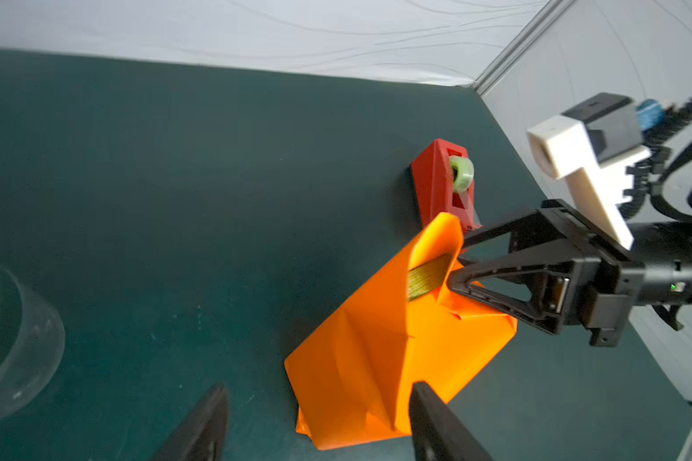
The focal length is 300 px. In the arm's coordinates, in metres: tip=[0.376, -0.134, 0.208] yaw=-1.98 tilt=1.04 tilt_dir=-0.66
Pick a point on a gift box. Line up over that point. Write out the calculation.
Gift box: pixel (350, 358)
Spot straight below the gripper: (229, 412)
Error right in the picture ≈ 0.052 m
Error up in the picture ≈ 0.027 m
Picture right, in the arm's axes = (cos(yaw), sin(yaw)) = (cos(-1.98), sin(-1.98)) = (-0.398, -0.917)
Picture up, in the arm's axes = (-sin(yaw), cos(yaw)) = (0.917, -0.398)
Move = error right × picture right + error up × picture up = 0.052 × (-0.398, -0.917) + 0.027 × (0.917, -0.398) = (0.004, -0.058) m
Target = tip + move = (0.376, -0.134) + (0.004, -0.058) = (0.380, -0.192) m
Length of the move = √(0.004² + (-0.058)²) = 0.058 m
Lined up before the move (within 0.02 m)? 0.058 ≥ 0.02, so no
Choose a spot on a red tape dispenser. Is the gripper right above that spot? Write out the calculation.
Red tape dispenser: pixel (440, 183)
Spot straight below the gripper: (229, 412)
Error right in the picture ≈ 0.246 m
Error up in the picture ≈ 0.265 m
Picture right, in the arm's axes = (cos(yaw), sin(yaw)) = (cos(-1.98), sin(-1.98)) = (-0.398, -0.917)
Picture up, in the arm's axes = (-sin(yaw), cos(yaw)) = (0.917, -0.398)
Move = error right × picture right + error up × picture up = 0.246 × (-0.398, -0.917) + 0.265 × (0.917, -0.398) = (0.145, -0.331) m
Target = tip + move = (0.376, -0.134) + (0.145, -0.331) = (0.521, -0.465) m
Length of the move = √(0.145² + (-0.331)²) = 0.361 m
Lined up (within 0.02 m)? 0.361 ≥ 0.02, so no
